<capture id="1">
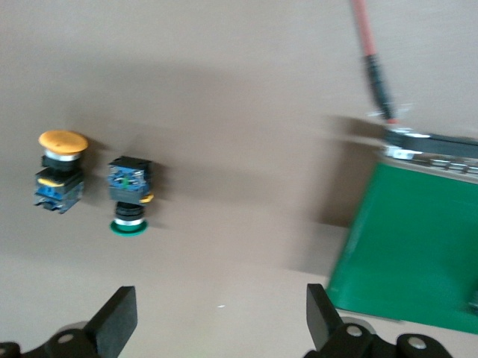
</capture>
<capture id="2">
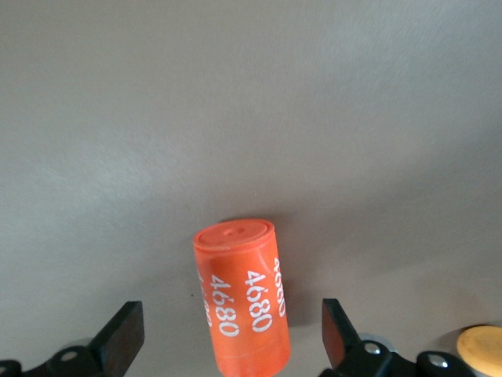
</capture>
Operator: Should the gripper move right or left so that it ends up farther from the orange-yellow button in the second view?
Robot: left
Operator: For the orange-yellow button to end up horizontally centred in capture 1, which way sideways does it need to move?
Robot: right
